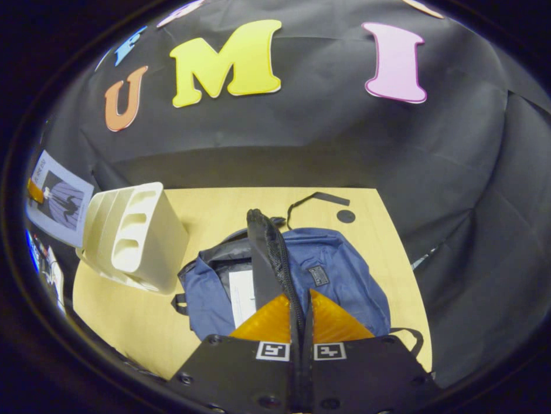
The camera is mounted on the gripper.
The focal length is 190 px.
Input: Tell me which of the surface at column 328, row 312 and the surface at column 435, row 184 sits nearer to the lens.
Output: The surface at column 328, row 312.
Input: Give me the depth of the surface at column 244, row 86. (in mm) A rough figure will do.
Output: 421 millimeters.
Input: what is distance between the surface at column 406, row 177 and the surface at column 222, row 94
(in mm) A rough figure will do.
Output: 624 millimeters.
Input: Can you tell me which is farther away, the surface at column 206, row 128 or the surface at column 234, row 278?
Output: The surface at column 206, row 128.
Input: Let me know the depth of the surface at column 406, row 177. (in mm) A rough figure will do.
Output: 511 millimeters.
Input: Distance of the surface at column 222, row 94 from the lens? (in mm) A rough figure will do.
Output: 447 millimeters.
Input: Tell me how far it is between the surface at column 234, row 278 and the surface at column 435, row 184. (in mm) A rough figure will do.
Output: 667 millimeters.
